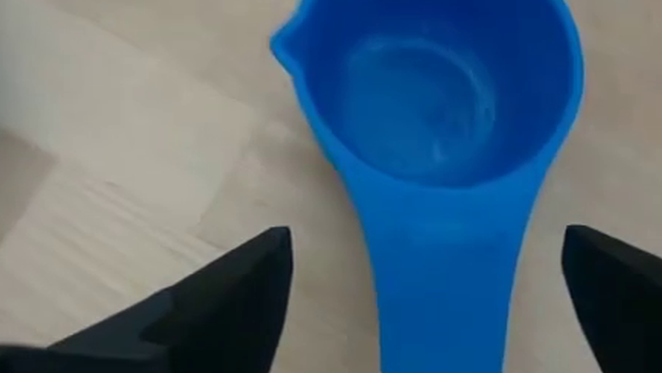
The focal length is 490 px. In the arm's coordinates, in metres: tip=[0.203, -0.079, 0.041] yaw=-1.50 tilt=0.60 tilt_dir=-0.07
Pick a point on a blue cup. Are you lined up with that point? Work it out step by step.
Blue cup: at (428, 51)
Going straight down, the gripper lands at: (418, 247)
Error right in the image: about 0.011 m
Error up in the image: about 0.068 m
Image right, in the arm's axes = (cos(yaw), sin(yaw)) = (cos(-1.50), sin(-1.50)) = (0.071, -0.997)
Image up, in the arm's axes = (-sin(yaw), cos(yaw)) = (0.997, 0.071)
Move = error right * image right + error up * image up = 0.011 * (0.071, -0.997) + 0.068 * (0.997, 0.071) = (0.069, -0.006) m
Goal = tip + move = (0.203, -0.079) + (0.069, -0.006) = (0.272, -0.085) m
Length of the move = sqrt(0.069^2 + (-0.006)^2) = 0.069 m
Lined up (within 0.02 m)? 0.069 >= 0.02, so no
